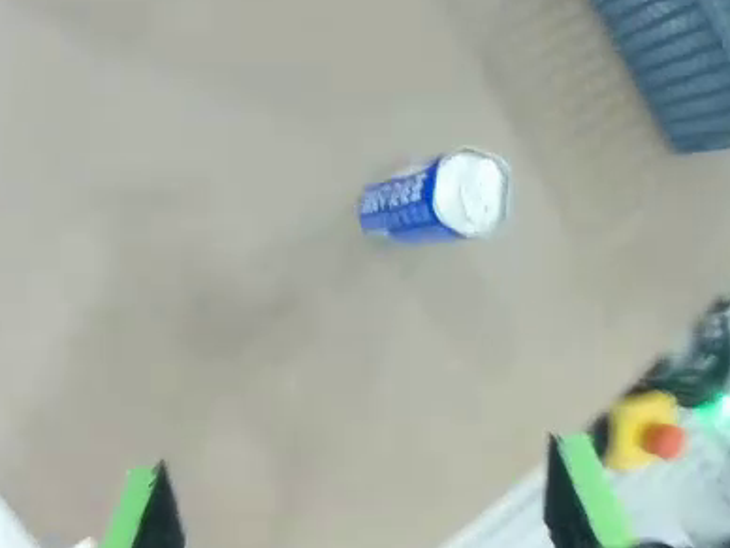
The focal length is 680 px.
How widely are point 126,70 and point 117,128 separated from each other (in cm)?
4.2

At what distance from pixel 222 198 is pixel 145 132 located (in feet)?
0.232

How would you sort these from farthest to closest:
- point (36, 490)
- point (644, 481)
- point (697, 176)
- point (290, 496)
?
point (644, 481) → point (697, 176) → point (290, 496) → point (36, 490)

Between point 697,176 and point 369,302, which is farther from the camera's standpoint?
point 697,176

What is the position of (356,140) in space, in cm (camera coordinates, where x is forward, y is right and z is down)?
(48.8, -0.6, -9.7)

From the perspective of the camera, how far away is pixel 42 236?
1.374ft

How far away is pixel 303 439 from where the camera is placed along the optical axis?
476 mm

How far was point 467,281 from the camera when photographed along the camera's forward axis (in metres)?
0.517

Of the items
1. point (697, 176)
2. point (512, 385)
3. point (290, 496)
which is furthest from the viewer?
point (697, 176)

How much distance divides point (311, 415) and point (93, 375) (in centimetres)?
15.6

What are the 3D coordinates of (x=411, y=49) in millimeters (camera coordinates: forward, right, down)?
(502, 36, -172)

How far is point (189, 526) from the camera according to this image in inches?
17.61

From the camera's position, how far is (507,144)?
52.8cm

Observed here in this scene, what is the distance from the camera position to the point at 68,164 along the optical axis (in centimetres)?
42.5

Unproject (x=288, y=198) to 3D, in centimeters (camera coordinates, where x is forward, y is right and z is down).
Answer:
(47.3, -5.3, -5.3)

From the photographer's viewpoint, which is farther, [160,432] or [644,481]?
[644,481]

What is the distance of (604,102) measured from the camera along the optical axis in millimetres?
559

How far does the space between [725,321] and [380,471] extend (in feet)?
1.675

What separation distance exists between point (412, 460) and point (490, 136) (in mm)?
258

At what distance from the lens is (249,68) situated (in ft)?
1.521

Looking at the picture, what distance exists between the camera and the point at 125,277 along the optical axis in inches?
17.21

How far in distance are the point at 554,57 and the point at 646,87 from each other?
9.3cm

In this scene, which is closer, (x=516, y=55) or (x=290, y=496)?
(x=290, y=496)
